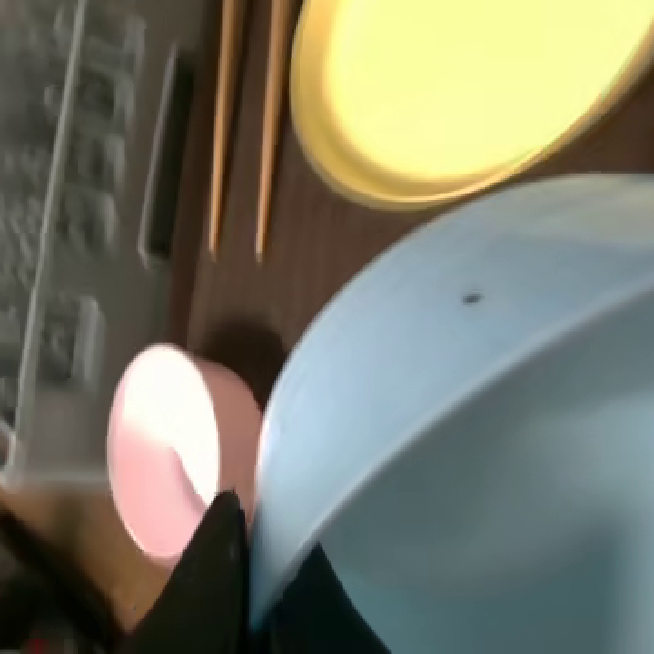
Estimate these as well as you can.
Q1. In the picture from the camera on the wrist, what's the up/down difference between the yellow plate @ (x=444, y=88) and the gripper's direction line in centimeters? No need to be exact.
A1. up: 6

Q2. Does reaching the yellow plate mean moving the hand left or right?
A2. right

Q3. From the tips of the fingers, how far forward along the approach axis is the yellow plate in centimeters? No need to be exact. Just the number.
A3. 22

